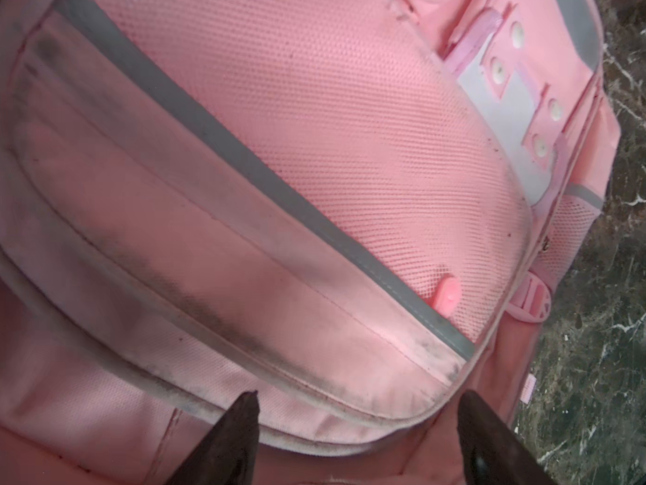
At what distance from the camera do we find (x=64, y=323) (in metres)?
0.111

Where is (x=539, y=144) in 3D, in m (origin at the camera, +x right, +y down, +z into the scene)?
(0.142, -0.060, 0.189)

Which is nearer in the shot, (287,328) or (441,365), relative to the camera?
(287,328)

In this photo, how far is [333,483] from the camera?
0.478ft

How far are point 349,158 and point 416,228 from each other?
1.83 inches

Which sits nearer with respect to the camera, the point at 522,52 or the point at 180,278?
the point at 180,278

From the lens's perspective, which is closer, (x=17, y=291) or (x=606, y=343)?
(x=17, y=291)

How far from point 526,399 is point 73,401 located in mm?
357

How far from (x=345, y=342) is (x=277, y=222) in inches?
2.19

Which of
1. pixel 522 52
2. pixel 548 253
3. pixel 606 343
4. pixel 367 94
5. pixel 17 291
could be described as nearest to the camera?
pixel 17 291

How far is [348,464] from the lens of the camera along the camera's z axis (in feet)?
0.510

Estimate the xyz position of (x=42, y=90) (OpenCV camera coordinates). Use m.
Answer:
(-0.079, -0.041, 0.096)

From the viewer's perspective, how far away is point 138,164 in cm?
10.7

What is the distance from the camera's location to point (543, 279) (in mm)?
207

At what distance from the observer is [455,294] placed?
0.519ft

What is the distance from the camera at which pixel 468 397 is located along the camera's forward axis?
8.5 centimetres

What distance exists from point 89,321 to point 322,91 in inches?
4.40

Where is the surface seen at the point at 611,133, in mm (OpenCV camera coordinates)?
(242, -85, 236)

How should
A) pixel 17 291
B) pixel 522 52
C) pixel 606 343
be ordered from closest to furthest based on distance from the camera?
pixel 17 291 < pixel 522 52 < pixel 606 343

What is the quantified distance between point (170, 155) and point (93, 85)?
2.6 cm

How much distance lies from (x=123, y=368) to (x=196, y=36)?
0.355 feet

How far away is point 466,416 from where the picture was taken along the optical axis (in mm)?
85

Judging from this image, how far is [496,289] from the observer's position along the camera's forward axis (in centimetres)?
17.2
